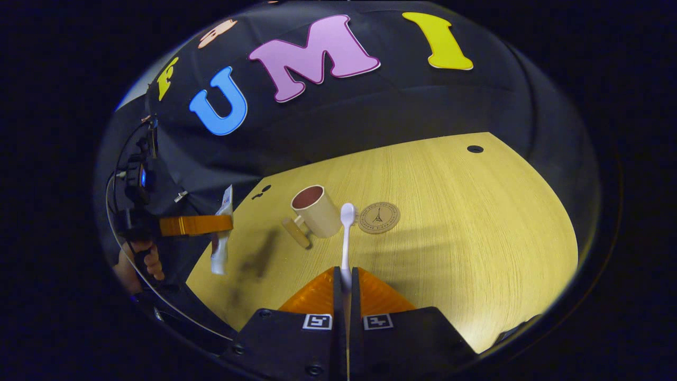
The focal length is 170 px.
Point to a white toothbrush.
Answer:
[347,233]

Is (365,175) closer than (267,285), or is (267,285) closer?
(267,285)

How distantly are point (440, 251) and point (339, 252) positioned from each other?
0.181m

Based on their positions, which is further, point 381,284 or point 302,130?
point 302,130

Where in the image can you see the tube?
(220, 237)

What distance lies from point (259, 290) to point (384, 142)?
0.636 m

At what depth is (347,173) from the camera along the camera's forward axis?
1.774 feet

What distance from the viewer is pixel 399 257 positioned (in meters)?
0.248

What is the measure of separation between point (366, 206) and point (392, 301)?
12.13 inches

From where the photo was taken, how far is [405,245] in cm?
26.3

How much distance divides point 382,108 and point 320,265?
0.526 m

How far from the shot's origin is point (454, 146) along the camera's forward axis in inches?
17.25

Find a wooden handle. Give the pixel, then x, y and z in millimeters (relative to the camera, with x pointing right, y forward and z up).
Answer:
(296, 233), at (-79, 300, -78)

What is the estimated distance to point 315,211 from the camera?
308 millimetres

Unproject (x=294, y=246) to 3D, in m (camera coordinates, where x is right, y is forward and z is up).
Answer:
(-0.101, 0.361, -0.131)

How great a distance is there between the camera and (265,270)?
0.329m

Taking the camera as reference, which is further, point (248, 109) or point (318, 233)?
point (248, 109)

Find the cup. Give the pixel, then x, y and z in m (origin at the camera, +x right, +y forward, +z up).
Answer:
[314, 210], at (-0.044, 0.307, -0.031)

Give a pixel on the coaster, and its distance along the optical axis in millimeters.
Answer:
(380, 217), 335 millimeters

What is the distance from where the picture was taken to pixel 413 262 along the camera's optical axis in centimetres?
22.9

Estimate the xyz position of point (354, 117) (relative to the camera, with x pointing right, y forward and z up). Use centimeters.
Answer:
(4.9, 50.8, 29.6)

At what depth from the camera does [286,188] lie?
0.626 m
